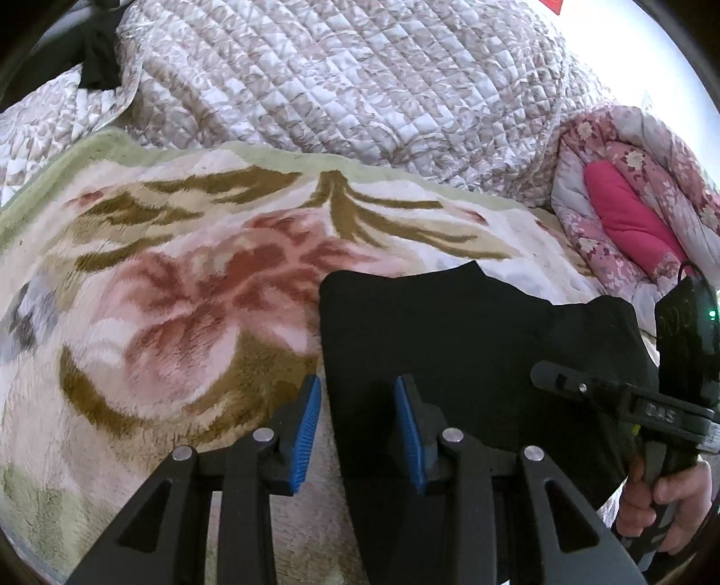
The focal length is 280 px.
depth reading for point (148, 192) (millimetres): 187
point (359, 300) observed depth (millimetres): 165
viewer distance to point (138, 176) (millimetres): 188
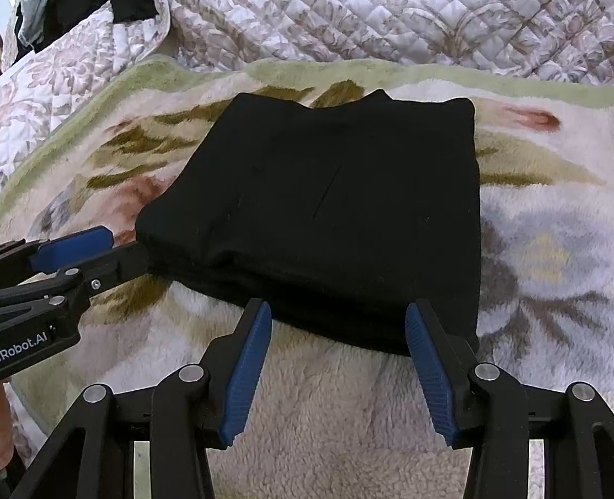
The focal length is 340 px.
depth reading for point (416, 493) (millimetres): 109
point (161, 254) observed depth (millimetres): 195
viewer distance to point (116, 262) (millimetres): 151
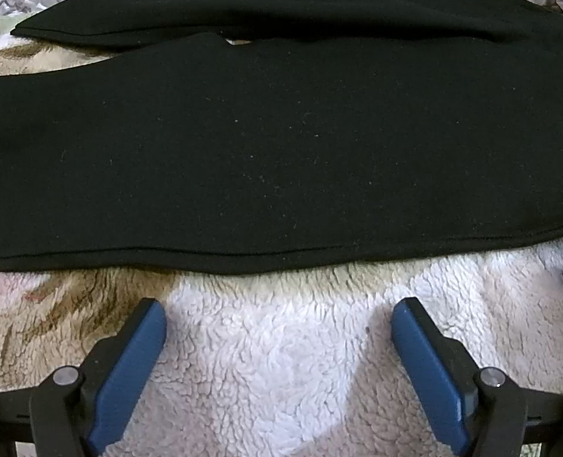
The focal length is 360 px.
depth reading for point (402, 4) (millimetres): 243
point (53, 206) observed depth (millimetres): 136
viewer distance to point (407, 255) (millimetres): 127
